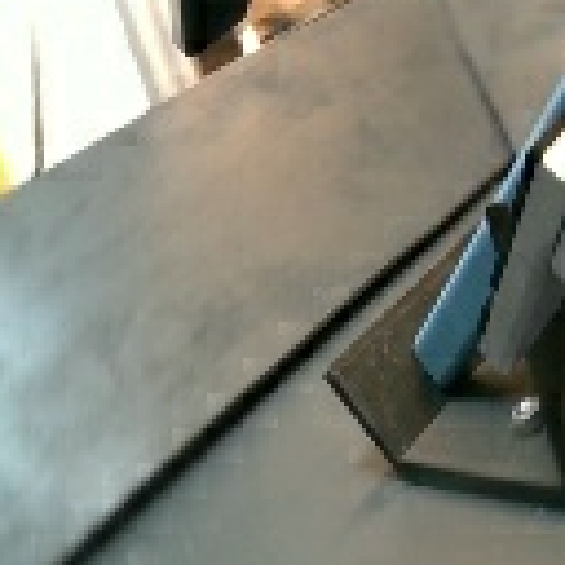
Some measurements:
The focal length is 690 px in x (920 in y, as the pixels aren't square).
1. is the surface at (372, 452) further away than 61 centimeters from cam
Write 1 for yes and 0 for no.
0
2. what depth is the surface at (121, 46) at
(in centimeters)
I'd say 60.9 centimeters.
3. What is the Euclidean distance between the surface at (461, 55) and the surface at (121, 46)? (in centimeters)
That's roughly 30.0 centimeters.
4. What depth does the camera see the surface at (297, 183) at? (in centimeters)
The depth is 49.9 centimeters.
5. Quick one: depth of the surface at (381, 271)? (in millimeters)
Depth: 464 millimeters.
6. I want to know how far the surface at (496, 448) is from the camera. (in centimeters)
23.6 centimeters or so.
